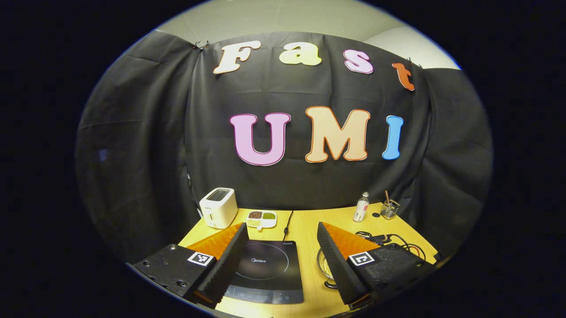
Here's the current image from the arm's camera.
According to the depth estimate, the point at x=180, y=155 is 685 mm from the camera.
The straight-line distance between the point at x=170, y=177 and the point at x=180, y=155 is 167 mm.
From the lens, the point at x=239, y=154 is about 703 mm away.
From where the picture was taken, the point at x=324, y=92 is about 623 mm away.
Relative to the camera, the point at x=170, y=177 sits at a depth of 602 mm.
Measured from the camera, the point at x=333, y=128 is 648 mm away.
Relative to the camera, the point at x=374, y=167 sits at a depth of 700 mm.
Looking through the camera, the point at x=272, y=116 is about 656 mm away.
